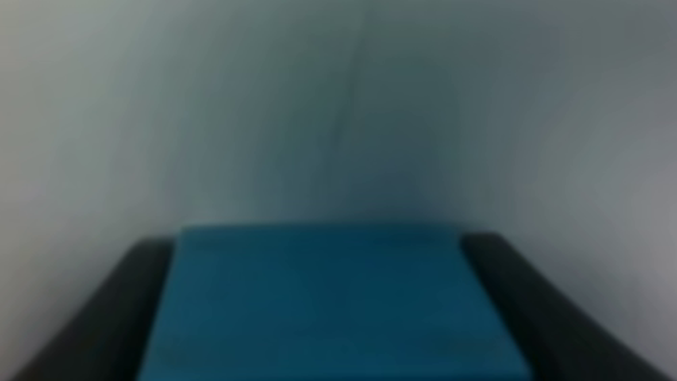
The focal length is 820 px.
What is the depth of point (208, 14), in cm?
11.9
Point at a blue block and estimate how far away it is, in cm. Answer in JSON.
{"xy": [276, 312], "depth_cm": 10.6}
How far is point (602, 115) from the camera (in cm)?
12.7
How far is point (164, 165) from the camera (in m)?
0.123
